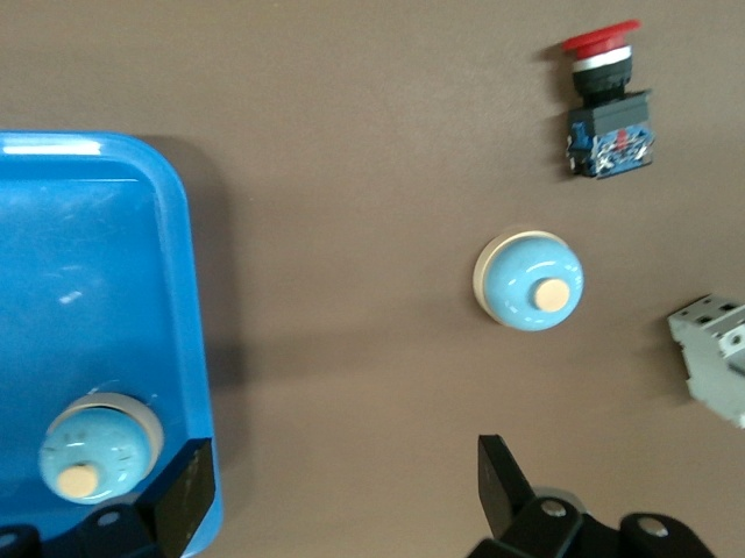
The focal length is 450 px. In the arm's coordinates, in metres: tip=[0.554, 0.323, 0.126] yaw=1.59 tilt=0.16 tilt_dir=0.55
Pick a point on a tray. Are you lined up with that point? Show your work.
Tray: at (82, 233)
Going straight down, the gripper lands at: (339, 323)
Offset right in the picture ≈ -0.145 m
Offset up in the picture ≈ 0.064 m
Picture right, in the arm's axes = (cos(yaw), sin(yaw)) = (cos(1.59), sin(1.59)) = (-0.019, 1.000)
Picture up, in the arm's axes = (-sin(yaw), cos(yaw)) = (-1.000, -0.019)
Move = offset right × picture right + offset up × picture up = -0.145 × (-0.019, 1.000) + 0.064 × (-1.000, -0.019) = (-0.061, -0.146) m
Target = tip + move = (0.554, 0.323) + (-0.061, -0.146) = (0.493, 0.177) m
Distance to move = √((-0.061)² + (-0.146)²) = 0.158 m
Lined up (within 0.02 m)? 0.158 ≥ 0.02, so no
